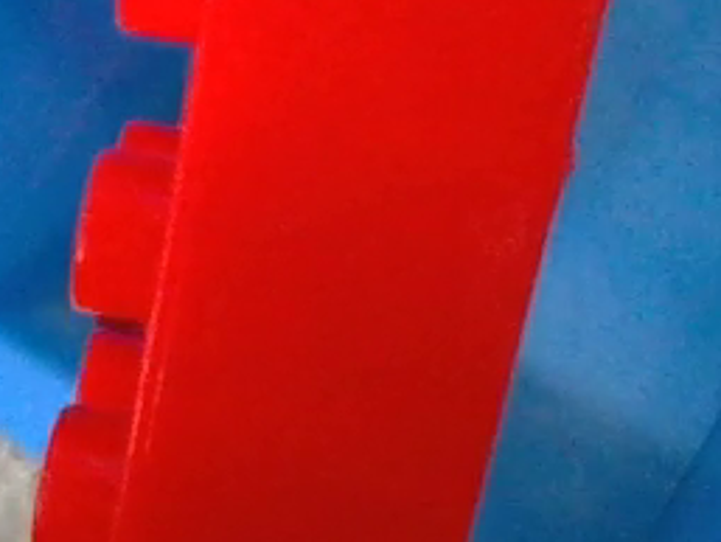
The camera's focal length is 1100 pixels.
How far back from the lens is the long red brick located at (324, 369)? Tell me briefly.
Somewhere near 6.2 centimetres.
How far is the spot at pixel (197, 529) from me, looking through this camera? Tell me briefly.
Somewhere near 6.3 centimetres.
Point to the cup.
The camera can't see the cup from here.
